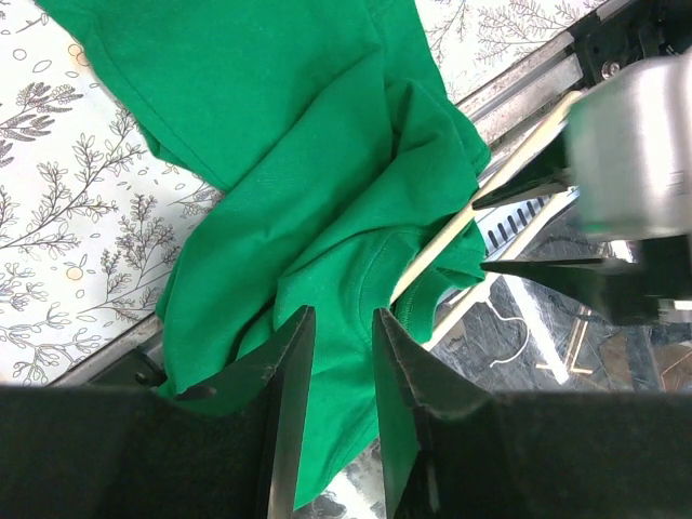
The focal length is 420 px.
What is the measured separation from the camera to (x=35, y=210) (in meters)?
0.253

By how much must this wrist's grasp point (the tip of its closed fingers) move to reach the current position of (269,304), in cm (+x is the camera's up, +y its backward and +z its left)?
(-0.7, -12.4, 4.7)

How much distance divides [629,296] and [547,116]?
0.226m

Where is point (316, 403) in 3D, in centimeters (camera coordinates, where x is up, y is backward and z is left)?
(-9.7, -29.4, 2.3)

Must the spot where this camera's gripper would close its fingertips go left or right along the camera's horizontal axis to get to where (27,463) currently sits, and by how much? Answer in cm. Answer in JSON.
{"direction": "left", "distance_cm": 2.0}

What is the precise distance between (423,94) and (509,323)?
22.4cm

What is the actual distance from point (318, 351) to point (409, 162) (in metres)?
0.134

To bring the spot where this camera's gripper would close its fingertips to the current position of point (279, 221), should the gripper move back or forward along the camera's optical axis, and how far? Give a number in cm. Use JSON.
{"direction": "forward", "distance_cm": 11.6}

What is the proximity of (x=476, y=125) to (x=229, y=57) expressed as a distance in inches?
7.63

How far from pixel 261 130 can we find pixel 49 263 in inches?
6.21

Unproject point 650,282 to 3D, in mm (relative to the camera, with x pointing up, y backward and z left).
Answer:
(-6, -148, -108)

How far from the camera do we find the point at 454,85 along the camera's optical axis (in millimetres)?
320

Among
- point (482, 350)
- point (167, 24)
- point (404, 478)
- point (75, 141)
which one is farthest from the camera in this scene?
point (482, 350)

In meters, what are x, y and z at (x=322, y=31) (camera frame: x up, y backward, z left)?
(0.141, -0.253, 0.016)

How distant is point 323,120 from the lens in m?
0.254

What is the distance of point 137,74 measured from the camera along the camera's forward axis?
0.743 ft

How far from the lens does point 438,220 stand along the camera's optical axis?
0.290 m

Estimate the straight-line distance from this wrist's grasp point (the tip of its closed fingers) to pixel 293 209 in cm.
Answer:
13.1

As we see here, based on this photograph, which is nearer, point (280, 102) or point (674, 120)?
point (674, 120)

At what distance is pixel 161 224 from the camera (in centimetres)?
27.7

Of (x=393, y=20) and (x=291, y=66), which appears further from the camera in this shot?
(x=393, y=20)

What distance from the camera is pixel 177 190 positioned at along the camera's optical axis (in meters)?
0.276

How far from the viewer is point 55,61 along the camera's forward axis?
241 mm

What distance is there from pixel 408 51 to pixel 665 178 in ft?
0.808

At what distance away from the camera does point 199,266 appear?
0.260 metres

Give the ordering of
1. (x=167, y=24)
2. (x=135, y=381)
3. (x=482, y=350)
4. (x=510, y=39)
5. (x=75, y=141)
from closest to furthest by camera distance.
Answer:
(x=167, y=24) < (x=75, y=141) < (x=135, y=381) < (x=510, y=39) < (x=482, y=350)

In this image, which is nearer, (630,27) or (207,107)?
(207,107)
